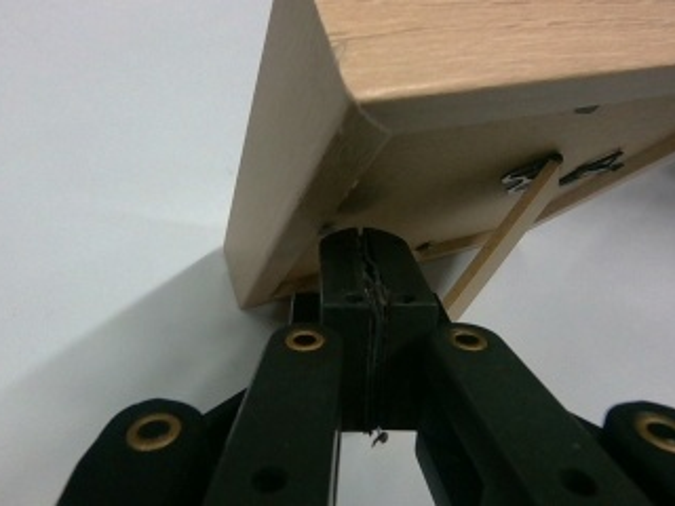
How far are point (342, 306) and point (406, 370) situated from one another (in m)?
0.01

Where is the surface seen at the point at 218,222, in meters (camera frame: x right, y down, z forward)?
(-0.047, -0.012, 0.179)

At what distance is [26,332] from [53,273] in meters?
0.02

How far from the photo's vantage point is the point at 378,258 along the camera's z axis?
3.66 inches

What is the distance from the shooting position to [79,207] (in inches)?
6.81

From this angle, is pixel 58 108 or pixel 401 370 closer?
pixel 401 370

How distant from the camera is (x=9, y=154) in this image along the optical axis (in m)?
0.18

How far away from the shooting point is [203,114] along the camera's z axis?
0.22 m

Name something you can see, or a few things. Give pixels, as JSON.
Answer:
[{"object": "thin wooden prop stick", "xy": [503, 239]}, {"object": "flat backing board", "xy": [458, 184]}]

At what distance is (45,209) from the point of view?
0.17 metres

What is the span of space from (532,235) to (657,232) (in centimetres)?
6.3

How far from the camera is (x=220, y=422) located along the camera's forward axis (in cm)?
6.7

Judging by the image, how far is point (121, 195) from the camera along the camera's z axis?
18.0 centimetres

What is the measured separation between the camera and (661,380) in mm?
166

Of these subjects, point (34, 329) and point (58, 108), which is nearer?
point (34, 329)

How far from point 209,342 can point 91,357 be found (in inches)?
1.42

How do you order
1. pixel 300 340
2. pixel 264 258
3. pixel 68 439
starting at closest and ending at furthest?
pixel 300 340 < pixel 264 258 < pixel 68 439

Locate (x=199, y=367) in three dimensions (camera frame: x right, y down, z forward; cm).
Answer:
(-4.3, 3.6, 14.2)
